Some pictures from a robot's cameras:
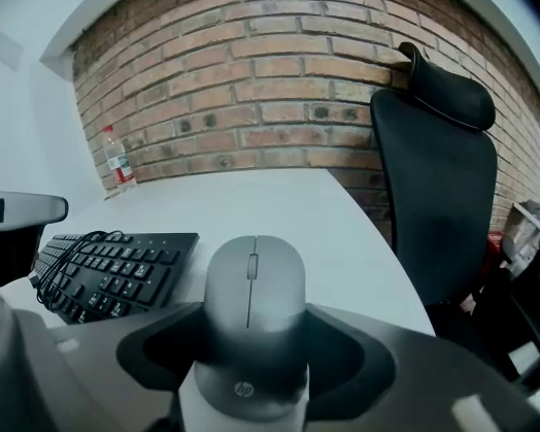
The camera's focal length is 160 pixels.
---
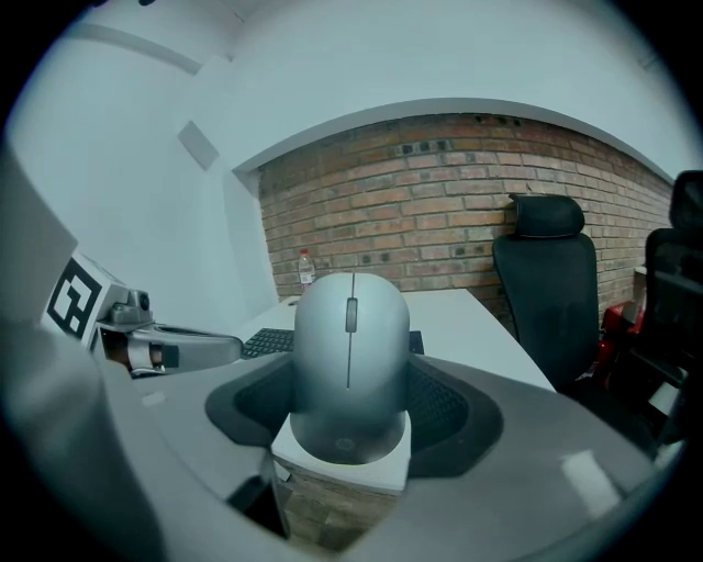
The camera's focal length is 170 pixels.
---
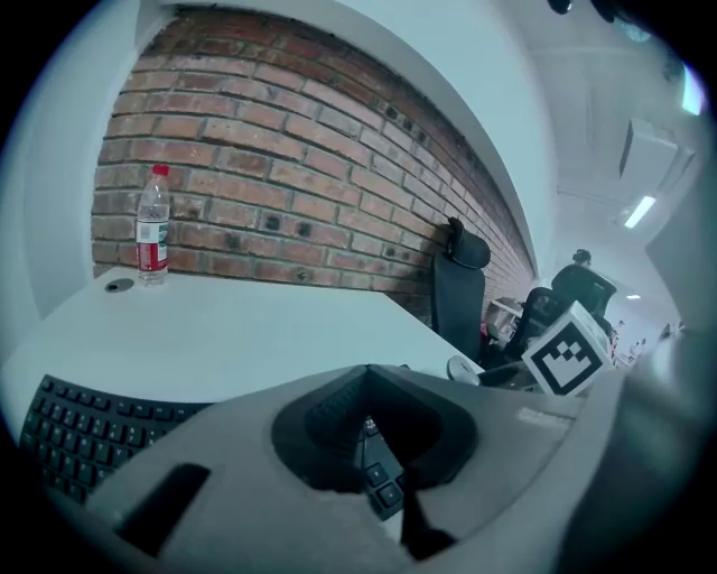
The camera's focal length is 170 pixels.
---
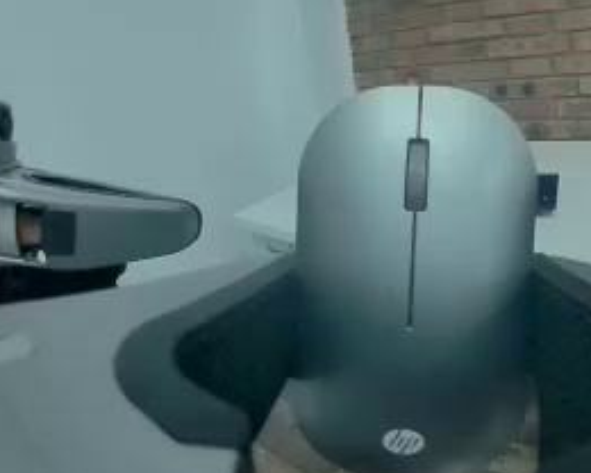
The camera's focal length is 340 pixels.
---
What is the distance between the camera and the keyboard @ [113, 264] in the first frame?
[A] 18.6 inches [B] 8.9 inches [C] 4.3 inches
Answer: C
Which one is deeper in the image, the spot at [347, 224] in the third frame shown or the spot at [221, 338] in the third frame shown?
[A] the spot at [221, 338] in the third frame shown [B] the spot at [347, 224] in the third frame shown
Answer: B
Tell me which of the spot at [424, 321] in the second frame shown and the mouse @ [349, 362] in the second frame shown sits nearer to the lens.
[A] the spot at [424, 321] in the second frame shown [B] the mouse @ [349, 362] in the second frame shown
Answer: B
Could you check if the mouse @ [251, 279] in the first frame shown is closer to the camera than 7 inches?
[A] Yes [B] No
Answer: A
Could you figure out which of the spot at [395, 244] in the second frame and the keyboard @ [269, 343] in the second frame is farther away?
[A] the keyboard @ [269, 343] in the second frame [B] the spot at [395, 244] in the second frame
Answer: B
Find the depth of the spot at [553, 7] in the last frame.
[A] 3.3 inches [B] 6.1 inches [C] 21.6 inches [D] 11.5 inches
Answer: C
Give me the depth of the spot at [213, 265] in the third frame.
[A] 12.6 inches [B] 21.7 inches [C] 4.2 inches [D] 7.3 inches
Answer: A
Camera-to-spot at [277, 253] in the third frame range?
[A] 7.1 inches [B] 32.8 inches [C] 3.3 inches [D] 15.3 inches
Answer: D
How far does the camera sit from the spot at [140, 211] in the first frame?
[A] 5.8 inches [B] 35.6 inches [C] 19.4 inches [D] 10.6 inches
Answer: D
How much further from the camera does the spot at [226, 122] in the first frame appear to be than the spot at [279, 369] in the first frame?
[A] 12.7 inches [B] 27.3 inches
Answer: A
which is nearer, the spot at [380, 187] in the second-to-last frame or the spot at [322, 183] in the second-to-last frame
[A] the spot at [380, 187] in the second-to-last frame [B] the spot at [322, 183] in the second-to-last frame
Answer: B
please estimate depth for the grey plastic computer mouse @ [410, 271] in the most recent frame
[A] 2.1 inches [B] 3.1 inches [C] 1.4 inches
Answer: B
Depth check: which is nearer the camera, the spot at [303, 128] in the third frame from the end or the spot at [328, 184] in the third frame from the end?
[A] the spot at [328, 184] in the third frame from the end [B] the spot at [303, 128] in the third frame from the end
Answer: B
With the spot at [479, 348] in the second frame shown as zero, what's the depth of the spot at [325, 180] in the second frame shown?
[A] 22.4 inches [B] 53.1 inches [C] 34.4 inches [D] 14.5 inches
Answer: D
